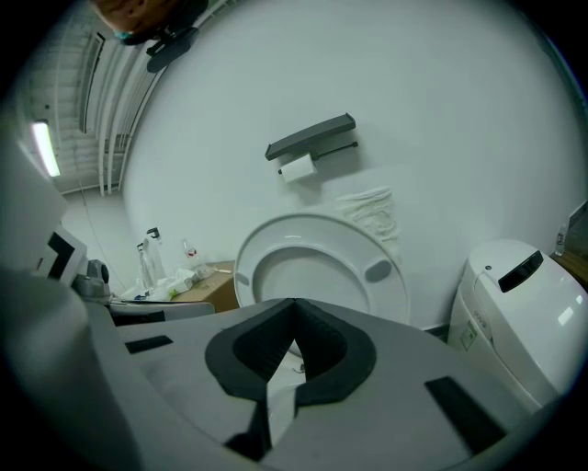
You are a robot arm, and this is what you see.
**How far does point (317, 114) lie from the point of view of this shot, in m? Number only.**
0.386

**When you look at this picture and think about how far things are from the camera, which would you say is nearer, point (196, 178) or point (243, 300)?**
point (243, 300)

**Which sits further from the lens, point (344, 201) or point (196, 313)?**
point (344, 201)

